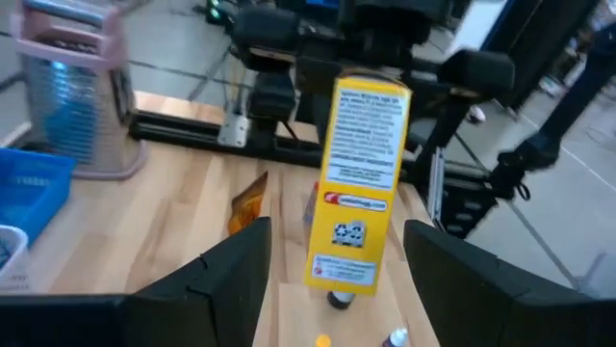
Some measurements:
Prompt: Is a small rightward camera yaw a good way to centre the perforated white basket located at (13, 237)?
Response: no

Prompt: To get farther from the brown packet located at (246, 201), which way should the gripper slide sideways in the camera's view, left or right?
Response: right

